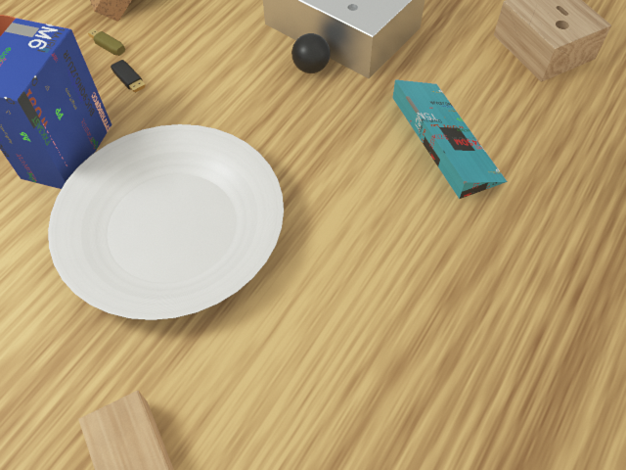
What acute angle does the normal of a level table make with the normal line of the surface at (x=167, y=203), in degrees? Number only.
0
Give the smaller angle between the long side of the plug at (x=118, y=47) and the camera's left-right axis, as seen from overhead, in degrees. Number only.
37
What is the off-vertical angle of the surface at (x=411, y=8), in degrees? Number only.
1
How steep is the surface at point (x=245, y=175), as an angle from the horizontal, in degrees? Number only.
30
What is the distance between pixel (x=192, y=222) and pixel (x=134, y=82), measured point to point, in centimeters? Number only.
18.7
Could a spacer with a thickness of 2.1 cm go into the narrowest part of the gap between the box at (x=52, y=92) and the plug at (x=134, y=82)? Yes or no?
Yes.
